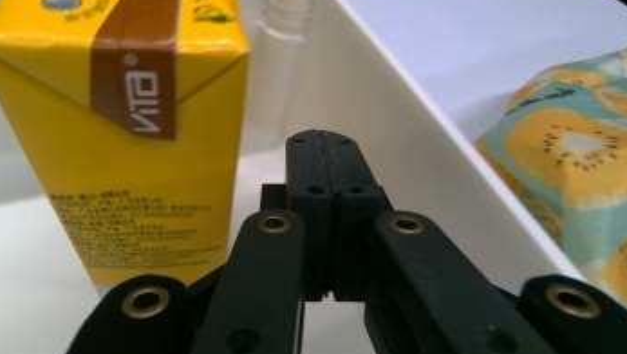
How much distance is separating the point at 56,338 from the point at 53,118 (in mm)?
91

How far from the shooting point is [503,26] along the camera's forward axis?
13.10 inches

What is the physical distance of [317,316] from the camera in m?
0.15

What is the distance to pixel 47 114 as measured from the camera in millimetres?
70

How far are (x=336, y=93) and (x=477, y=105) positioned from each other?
14.6 centimetres

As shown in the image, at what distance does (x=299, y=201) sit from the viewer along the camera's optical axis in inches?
3.13

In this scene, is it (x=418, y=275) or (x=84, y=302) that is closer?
(x=418, y=275)

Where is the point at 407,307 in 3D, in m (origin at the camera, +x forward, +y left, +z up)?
(0.062, -0.014, -0.020)

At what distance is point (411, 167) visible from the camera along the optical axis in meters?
0.12

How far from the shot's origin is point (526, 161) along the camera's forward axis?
13.4 centimetres

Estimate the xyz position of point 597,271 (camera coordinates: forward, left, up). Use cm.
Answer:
(11.4, -7.9, -2.6)

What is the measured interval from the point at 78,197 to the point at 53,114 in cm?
2.6

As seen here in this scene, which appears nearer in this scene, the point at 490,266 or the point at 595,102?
the point at 490,266

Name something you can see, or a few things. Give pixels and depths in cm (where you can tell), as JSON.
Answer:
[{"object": "yellow drink carton", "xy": [111, 111]}, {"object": "white tray", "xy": [378, 74], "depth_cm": 12.6}]

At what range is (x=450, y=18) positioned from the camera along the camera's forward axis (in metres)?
0.32

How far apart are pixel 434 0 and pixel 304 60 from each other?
22.5cm

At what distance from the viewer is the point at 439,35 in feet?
0.99

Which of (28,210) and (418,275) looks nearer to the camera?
(418,275)
